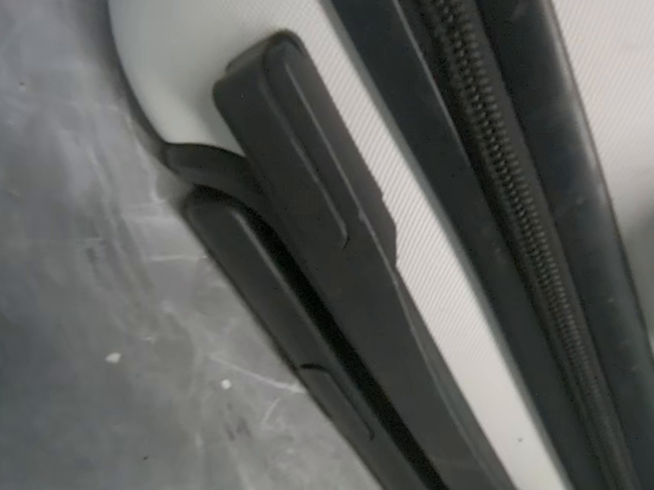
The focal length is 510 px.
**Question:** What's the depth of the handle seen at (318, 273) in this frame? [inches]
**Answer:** About 5.9 inches

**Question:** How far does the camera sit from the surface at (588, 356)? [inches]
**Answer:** About 5.2 inches

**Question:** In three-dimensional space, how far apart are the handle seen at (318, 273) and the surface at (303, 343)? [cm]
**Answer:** About 3.9 centimetres

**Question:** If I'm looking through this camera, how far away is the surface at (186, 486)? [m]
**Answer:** About 0.156 metres

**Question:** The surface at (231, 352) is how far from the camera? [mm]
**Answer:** About 181 millimetres

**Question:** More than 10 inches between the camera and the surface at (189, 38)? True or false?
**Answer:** False

